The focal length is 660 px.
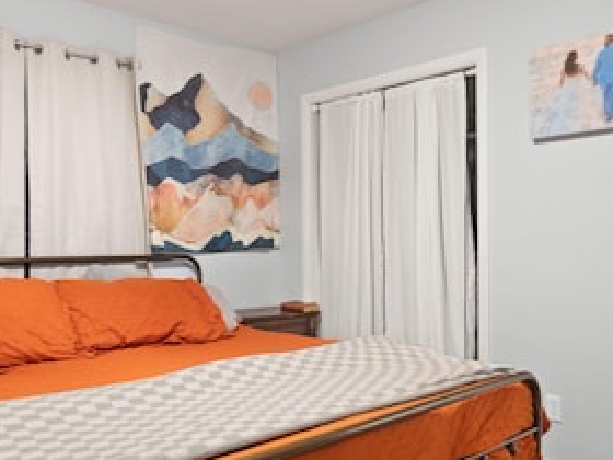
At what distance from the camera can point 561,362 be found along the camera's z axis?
3.00 metres

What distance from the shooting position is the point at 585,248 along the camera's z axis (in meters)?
2.92

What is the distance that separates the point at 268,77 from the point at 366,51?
79 cm

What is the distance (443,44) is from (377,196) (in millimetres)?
894

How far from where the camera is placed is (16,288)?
106 inches

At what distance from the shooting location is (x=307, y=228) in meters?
4.18

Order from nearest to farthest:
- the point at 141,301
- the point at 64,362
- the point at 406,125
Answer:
the point at 64,362 → the point at 141,301 → the point at 406,125

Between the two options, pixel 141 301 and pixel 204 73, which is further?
pixel 204 73

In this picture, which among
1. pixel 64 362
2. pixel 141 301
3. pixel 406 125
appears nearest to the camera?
pixel 64 362

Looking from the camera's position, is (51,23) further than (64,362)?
Yes

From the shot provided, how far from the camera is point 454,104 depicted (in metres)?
3.44

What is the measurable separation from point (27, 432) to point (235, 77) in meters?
3.04

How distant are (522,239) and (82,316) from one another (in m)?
2.05

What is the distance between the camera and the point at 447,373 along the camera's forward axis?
2087 millimetres

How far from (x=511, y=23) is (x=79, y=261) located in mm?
2393

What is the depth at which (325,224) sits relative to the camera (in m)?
4.12

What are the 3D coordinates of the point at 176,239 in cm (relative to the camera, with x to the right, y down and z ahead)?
(-76, 6, 377)

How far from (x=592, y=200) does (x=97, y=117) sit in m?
2.43

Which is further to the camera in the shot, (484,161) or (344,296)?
(344,296)

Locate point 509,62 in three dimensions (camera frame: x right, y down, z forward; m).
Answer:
(0.97, -0.80, 3.20)

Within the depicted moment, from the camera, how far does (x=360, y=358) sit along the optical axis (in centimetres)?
227

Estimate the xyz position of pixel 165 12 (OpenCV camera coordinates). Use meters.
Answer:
(-0.78, -1.20, 3.63)

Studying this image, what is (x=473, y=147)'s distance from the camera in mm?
3410
